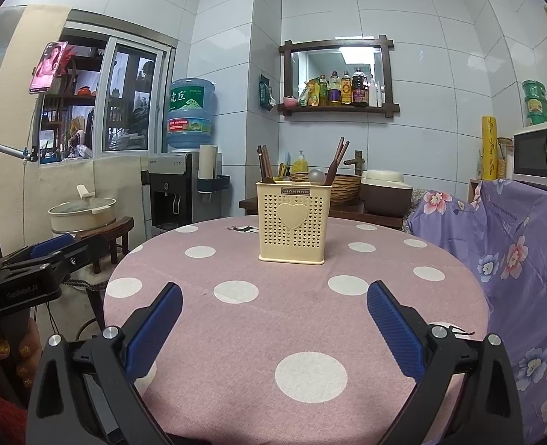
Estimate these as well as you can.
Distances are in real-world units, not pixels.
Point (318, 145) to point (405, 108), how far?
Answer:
Looks like 62.8 centimetres.
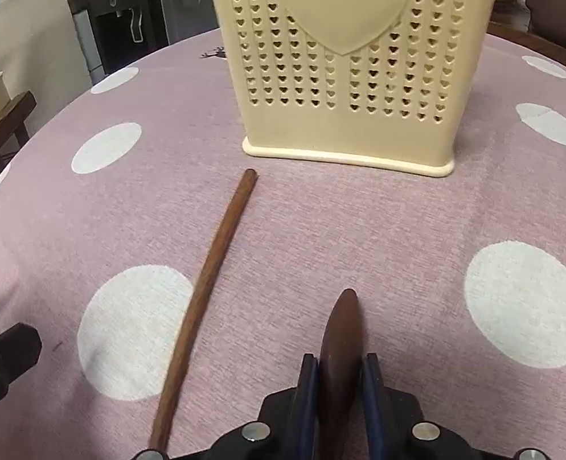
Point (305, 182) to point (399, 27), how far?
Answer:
Looks like 10.1 centimetres.
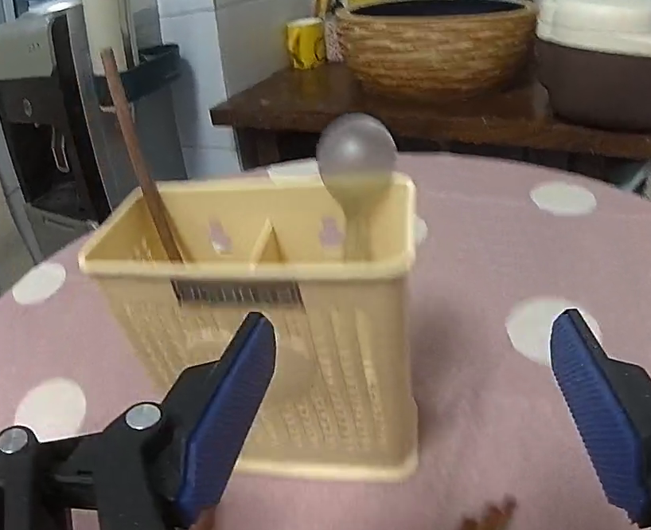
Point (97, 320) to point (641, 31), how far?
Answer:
Looks like 72.8 centimetres.
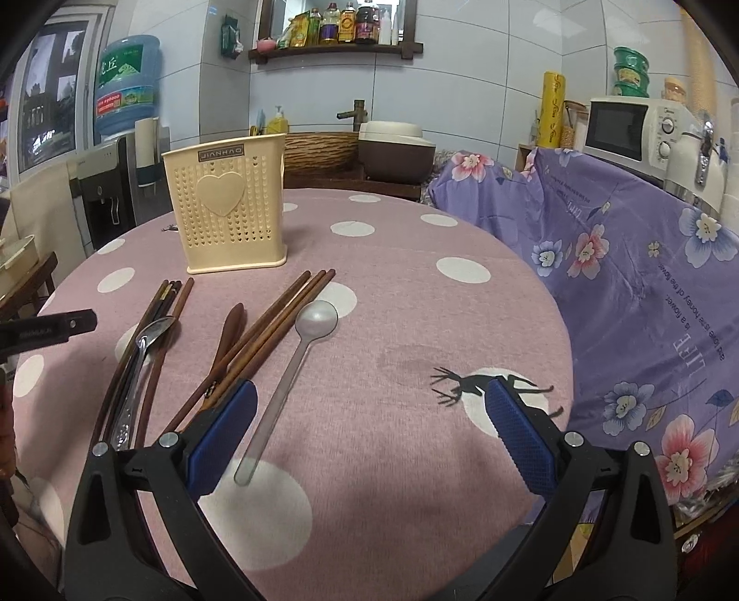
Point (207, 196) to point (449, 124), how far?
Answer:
Looks like 118.5 centimetres.
